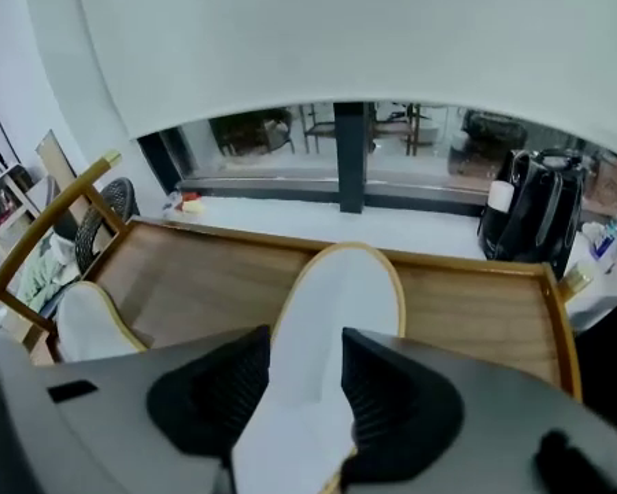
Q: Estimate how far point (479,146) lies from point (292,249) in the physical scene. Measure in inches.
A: 34.4 in
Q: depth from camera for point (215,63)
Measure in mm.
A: 387 mm
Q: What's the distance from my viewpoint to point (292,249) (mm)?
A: 243 mm
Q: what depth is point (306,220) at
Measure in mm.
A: 721 mm
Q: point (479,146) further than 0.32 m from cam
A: Yes
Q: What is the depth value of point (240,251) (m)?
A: 0.257 m
